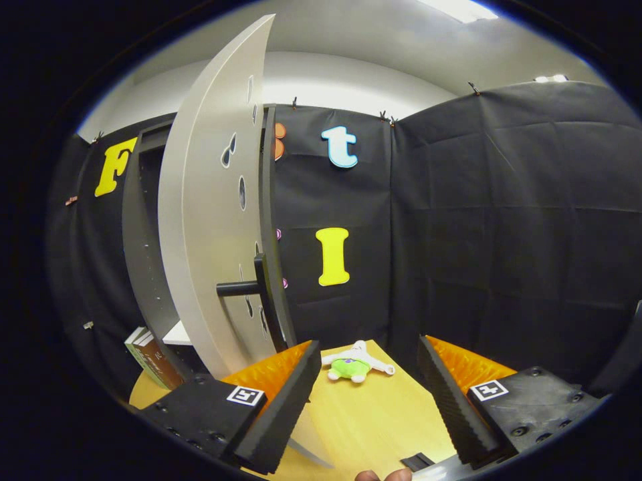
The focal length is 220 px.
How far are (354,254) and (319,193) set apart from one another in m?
0.405

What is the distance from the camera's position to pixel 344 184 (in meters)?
1.096

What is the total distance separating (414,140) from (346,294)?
101.6cm

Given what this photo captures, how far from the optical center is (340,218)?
1101 millimetres

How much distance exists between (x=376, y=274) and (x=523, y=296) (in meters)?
0.788

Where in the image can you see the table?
[368,421]

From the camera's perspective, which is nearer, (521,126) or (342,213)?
(521,126)

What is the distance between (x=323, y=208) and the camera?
1073 millimetres

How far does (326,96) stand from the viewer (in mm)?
1100

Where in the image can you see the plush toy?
(356, 364)

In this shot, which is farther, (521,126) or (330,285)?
(330,285)

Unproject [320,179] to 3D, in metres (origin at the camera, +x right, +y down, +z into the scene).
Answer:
(-0.011, -0.349, 1.061)

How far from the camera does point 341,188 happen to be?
1094 mm

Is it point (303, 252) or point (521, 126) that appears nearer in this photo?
point (521, 126)

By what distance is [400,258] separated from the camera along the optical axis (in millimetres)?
1149

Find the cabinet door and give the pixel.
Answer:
[207, 220]

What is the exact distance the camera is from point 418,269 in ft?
3.398

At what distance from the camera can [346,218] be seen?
1109 mm

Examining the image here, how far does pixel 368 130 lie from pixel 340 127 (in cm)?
17.6

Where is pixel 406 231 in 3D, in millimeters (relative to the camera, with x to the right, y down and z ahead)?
(446, -58, 1093)
